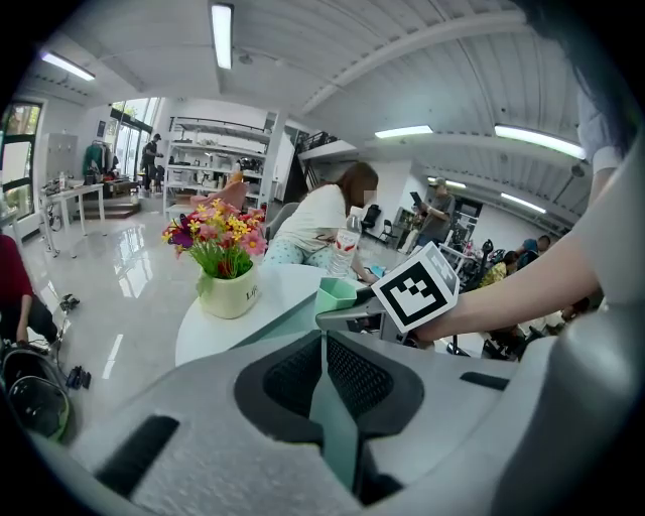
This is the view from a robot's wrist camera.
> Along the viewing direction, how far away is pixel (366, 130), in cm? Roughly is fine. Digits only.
294
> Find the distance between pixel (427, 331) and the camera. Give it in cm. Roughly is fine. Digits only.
16
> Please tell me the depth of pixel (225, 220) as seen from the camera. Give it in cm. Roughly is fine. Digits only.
20
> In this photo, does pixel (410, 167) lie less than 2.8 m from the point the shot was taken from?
no
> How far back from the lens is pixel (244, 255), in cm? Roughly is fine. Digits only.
24
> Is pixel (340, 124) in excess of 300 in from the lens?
no
